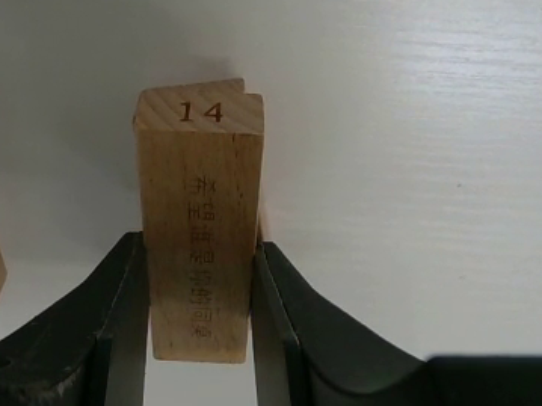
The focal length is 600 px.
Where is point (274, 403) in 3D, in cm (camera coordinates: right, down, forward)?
(0.0, 2.9, 9.0)

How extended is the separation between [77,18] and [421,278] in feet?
0.40

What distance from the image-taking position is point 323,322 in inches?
3.57

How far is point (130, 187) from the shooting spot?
0.16m

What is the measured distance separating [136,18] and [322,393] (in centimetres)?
9.7

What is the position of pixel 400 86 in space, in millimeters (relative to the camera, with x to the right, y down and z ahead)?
(29, -27, 137)

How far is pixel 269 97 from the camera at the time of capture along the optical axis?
0.454 feet

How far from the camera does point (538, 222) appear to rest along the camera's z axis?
0.546 feet

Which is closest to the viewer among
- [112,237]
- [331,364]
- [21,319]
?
[331,364]

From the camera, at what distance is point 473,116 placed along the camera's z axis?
14.3 cm

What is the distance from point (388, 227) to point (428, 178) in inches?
0.74

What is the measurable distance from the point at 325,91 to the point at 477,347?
0.368ft

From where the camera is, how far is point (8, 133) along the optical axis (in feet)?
0.47

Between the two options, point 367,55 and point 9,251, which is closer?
point 367,55

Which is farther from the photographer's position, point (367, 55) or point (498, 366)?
point (367, 55)

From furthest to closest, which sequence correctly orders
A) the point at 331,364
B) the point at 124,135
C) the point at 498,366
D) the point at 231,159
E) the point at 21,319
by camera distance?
the point at 21,319 → the point at 124,135 → the point at 231,159 → the point at 331,364 → the point at 498,366

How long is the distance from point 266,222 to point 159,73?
2.10 inches

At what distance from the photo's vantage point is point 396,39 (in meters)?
0.13

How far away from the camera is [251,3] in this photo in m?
0.12

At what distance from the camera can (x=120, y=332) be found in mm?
88

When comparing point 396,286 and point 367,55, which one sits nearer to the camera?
point 367,55

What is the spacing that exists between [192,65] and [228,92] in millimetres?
17

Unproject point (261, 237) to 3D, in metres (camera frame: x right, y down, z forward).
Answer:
(-0.003, 0.009, 0.166)
